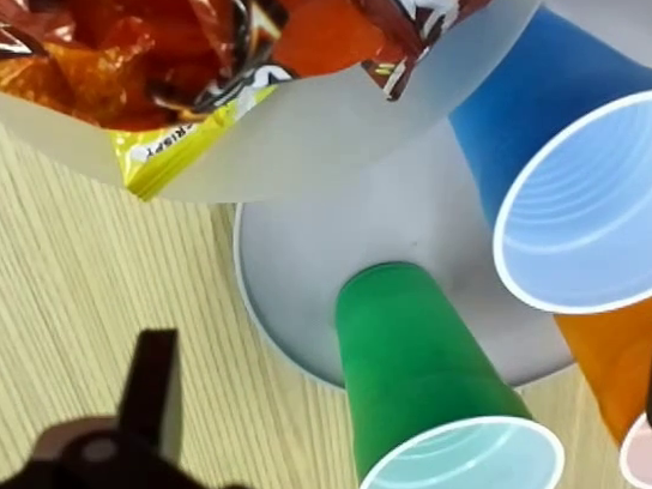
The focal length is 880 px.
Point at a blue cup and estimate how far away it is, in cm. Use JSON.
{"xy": [614, 154], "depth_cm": 35.5}
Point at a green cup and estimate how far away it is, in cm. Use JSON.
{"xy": [460, 463], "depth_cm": 39.3}
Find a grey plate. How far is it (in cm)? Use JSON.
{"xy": [402, 213], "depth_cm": 43.3}
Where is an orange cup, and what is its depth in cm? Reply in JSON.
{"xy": [609, 337], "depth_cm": 42.8}
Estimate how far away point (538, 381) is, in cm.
51.7
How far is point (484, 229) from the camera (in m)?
0.447
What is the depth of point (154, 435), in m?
0.126
